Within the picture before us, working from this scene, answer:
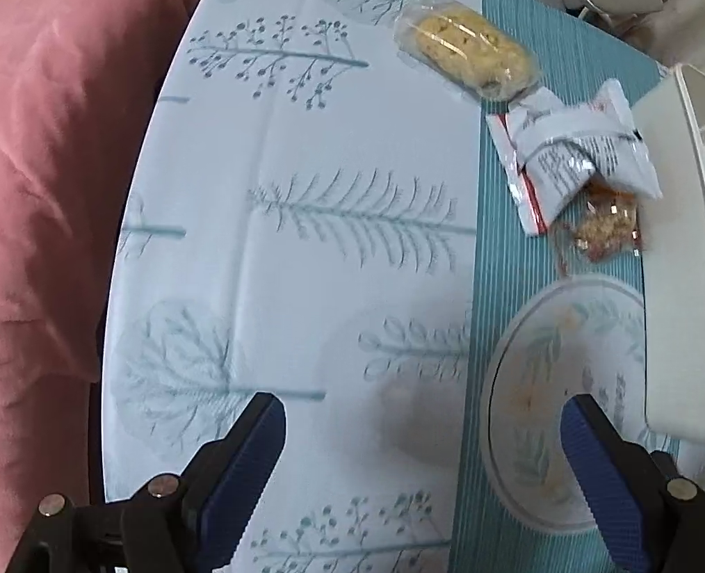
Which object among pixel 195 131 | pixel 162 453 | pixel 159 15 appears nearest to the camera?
pixel 162 453

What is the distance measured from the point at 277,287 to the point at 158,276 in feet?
0.24

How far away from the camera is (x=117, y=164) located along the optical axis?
0.49 metres

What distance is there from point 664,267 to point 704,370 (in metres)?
0.09

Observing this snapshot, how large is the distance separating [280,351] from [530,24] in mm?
357

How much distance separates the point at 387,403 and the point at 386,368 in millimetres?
22

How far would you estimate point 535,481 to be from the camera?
262mm

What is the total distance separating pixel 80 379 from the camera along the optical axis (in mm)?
486

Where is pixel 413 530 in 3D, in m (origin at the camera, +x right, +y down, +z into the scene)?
(0.034, 0.158, 0.244)

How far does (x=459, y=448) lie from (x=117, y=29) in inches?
22.26

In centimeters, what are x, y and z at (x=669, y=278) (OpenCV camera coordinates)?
(24.4, -0.7, 26.7)

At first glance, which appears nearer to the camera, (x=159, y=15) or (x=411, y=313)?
(x=411, y=313)

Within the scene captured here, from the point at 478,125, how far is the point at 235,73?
0.18 m

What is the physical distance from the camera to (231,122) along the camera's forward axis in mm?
260

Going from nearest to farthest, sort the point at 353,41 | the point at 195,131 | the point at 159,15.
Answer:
the point at 195,131, the point at 353,41, the point at 159,15

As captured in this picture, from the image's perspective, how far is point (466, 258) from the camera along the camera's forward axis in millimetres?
275

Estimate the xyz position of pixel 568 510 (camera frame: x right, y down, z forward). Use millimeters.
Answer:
(158, 172, 264)

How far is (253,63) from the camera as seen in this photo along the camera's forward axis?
26.8 centimetres

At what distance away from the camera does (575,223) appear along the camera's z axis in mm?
273

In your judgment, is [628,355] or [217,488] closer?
[217,488]

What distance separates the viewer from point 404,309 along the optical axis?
26.3 cm

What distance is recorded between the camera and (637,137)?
0.24m

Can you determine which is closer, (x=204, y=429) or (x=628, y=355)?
(x=204, y=429)
